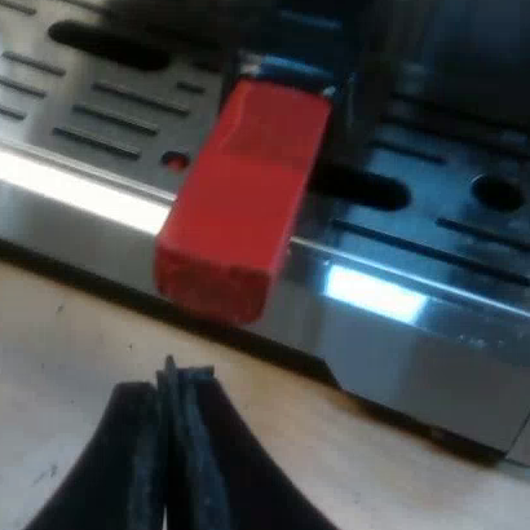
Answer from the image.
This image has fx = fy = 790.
> For my lab report, what is the width of the handle, in centimetres? Format: JSON
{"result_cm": 2.1}
